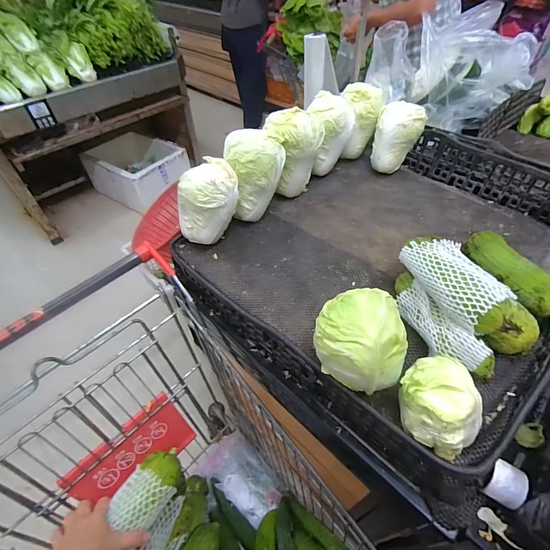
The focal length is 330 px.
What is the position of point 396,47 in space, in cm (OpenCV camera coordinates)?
(30.0, -56.4, 79.4)

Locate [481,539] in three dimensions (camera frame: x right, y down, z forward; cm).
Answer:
(27.6, 35.3, 44.2)

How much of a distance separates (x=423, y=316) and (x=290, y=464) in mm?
463

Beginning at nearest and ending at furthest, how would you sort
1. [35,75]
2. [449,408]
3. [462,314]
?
[449,408]
[462,314]
[35,75]

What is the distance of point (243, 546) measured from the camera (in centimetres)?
68.7

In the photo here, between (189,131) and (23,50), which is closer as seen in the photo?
(23,50)

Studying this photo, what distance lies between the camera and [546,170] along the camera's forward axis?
714mm

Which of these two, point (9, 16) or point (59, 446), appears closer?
point (59, 446)

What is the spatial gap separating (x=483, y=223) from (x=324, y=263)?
0.39 metres

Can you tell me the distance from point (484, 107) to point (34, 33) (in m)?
2.08

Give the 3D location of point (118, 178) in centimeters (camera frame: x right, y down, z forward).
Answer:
(-89.4, -55.2, 185.2)

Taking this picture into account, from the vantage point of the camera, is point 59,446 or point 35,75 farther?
point 35,75

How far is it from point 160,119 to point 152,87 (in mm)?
225

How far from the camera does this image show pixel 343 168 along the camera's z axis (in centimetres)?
88.6

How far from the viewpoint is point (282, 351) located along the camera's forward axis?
1.811 ft

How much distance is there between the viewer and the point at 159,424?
69.2cm

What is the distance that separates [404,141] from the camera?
794mm

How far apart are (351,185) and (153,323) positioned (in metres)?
0.58

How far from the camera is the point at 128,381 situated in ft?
2.01

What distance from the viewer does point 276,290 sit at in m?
0.62

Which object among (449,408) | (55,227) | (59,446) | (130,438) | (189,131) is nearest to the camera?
(449,408)

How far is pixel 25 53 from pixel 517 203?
2071mm

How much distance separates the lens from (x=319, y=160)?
31.70 inches
